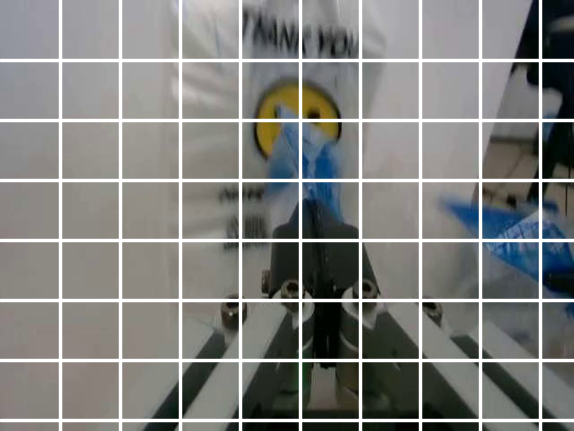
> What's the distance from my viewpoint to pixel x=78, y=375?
14.4 inches
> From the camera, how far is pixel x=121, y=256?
13.6 inches
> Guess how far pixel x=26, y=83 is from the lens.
10.4 inches
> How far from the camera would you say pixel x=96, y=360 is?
14.6 inches
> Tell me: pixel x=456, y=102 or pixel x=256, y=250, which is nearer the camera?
pixel x=256, y=250
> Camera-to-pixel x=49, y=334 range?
13.2 inches
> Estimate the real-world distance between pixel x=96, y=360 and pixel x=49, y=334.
2.3 inches
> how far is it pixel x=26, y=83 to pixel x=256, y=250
11.1 inches
